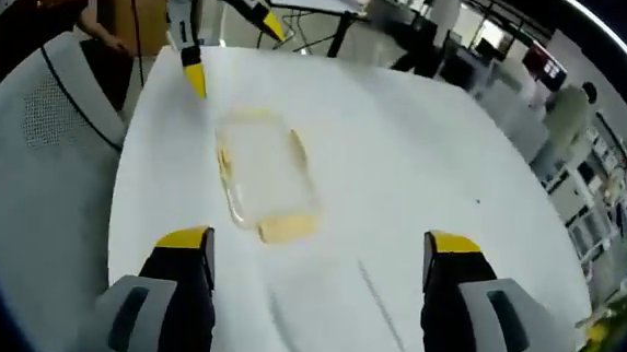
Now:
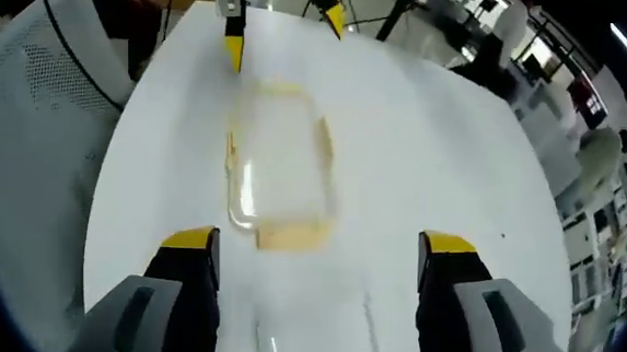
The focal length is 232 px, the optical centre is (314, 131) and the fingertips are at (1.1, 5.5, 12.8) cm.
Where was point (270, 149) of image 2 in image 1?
[252, 161]
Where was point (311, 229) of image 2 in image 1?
[303, 221]
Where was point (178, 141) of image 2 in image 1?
[176, 165]
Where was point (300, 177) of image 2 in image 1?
[283, 180]
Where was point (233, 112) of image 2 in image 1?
[215, 135]
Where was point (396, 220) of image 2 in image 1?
[377, 206]
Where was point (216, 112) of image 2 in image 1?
[198, 138]
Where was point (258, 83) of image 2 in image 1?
[230, 110]
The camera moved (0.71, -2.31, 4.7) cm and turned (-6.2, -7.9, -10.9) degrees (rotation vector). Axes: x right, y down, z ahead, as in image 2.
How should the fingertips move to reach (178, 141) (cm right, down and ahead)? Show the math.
Match in image 1: (176, 165)
Lens distortion: too large to triangulate
Estimated depth ≈ 21.4 cm
Right of the camera ≈ -14.2 cm
Down from the camera ≈ 1.1 cm
From the fingertips = (right, down, depth) - fingertips = (-14.2, 1.1, 21.4) - (1.1, 5.5, 12.8) = (-15.3, -4.4, 8.6) cm
Between the fingers? no
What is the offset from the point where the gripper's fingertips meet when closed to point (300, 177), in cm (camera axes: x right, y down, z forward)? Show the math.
Match in image 1: (283, 180)
Lens distortion: small
With the camera's turn undone = (283, 180) rotated by (6.2, 7.9, 10.9) degrees = (309, 150)
Shift in y = 150 - 177 = -27 px
Pixels from centre = 150 - 131 = 19 px
Depth = (focal length × move down - pixels from centre × move ahead) / shift = (232 × (-2.31) - 19 × 4.7) / (-27) = (-535.92 - 89.3) / (-27) = -625.22 / (-27) = 23.2 cm
Right of the camera = (x - centre x) × depth / focal length = (300 - 314) × 23.2 / 232 = -1.4 cm
Down from the camera = (y - centre y) × depth / focal length = (177 - 131) × 23.2 / 232 = 4.6 cm
From the fingertips = (right, down, depth) - fingertips = (-1.4, 4.6, 23.2) - (1.1, 5.5, 12.8) = (-2.5, -0.9, 10.4) cm
Between the fingers? no
